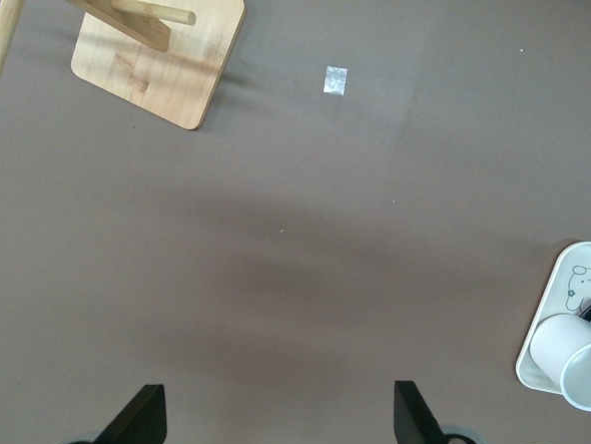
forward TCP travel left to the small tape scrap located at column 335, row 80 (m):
0.309
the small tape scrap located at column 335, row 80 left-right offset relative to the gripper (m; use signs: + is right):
0.043
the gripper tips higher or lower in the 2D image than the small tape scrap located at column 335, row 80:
lower
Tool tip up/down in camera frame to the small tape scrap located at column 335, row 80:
up
